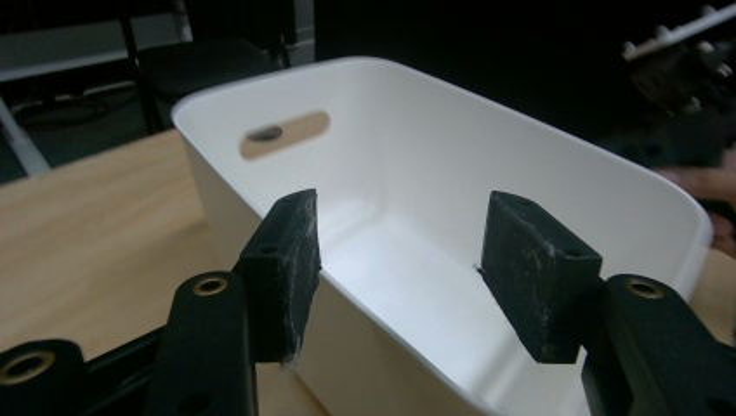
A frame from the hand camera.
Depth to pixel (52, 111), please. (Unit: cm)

~169.2 cm

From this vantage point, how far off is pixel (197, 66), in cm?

~110.3 cm

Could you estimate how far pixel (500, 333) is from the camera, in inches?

~10.9 in

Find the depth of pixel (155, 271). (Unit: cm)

~31.5 cm

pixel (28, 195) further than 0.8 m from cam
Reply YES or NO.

NO

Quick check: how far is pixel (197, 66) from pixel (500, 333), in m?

~1.141 m

